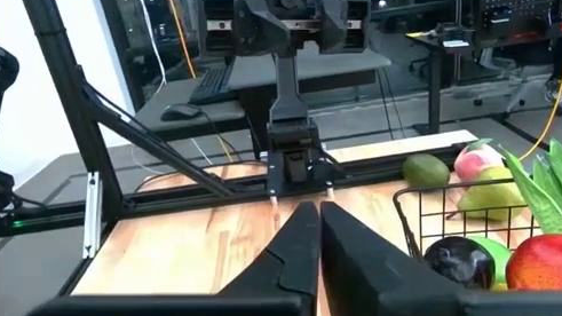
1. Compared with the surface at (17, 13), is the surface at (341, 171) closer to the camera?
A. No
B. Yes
B.
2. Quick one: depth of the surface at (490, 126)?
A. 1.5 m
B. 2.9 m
B.
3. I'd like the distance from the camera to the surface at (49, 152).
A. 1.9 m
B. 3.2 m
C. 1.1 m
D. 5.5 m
B.
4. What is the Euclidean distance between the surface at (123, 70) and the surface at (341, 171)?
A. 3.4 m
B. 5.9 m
A.
